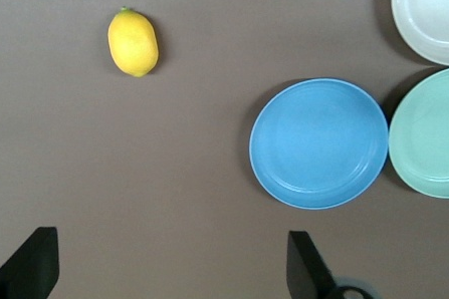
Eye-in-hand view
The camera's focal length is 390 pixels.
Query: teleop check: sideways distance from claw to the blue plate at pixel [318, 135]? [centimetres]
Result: 18.7 cm right.
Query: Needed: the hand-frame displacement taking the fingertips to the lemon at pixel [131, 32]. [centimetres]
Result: 7.5 cm left, then 12.1 cm up, then 33.9 cm forward.
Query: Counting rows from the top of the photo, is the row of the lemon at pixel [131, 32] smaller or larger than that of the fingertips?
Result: Smaller.
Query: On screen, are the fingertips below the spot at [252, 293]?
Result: No.
